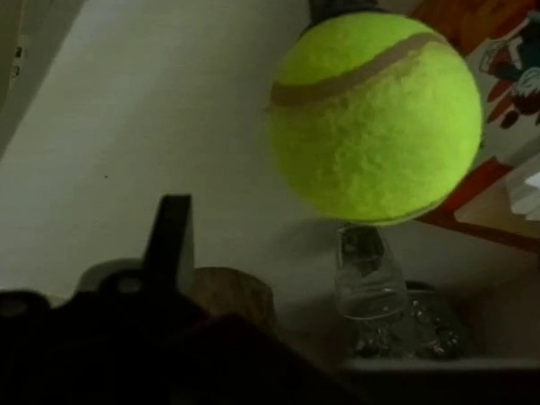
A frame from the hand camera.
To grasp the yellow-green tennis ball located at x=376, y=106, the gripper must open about 59 mm.
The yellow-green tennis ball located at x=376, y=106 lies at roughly 171 mm from the camera.
